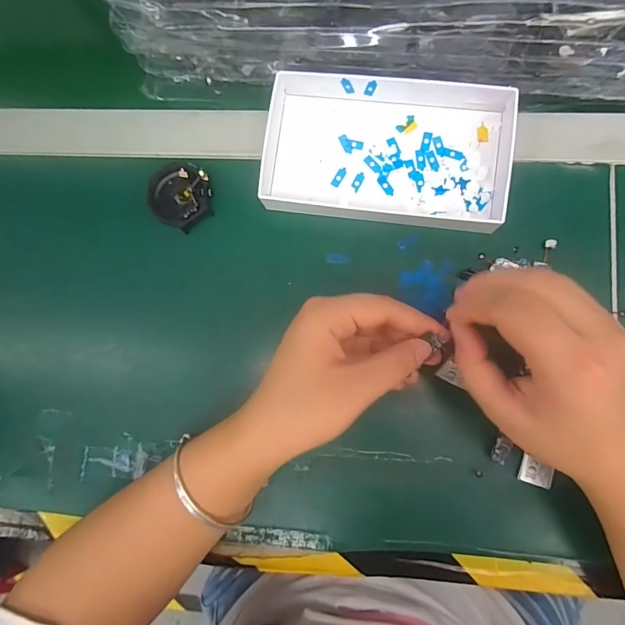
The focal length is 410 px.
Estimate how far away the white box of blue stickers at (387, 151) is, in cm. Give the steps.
Opposite edges: (264, 136), (513, 161)
Actual size ~ 18.6 cm
Size in pixels = sqrt((513 - 264)**2 + (161 - 136)**2) = 250 px
Distance from the camera = focal length * actual size / size in pixels = 410 * 18.6 / 250 = 30.5 cm
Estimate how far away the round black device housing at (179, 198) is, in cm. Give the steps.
Opposite edges: (185, 163), (185, 233)
Actual size ~ 5.6 cm
Size in pixels = 233 - 163 = 70 px
Distance from the camera = focal length * actual size / size in pixels = 410 * 5.6 / 70 = 32.8 cm
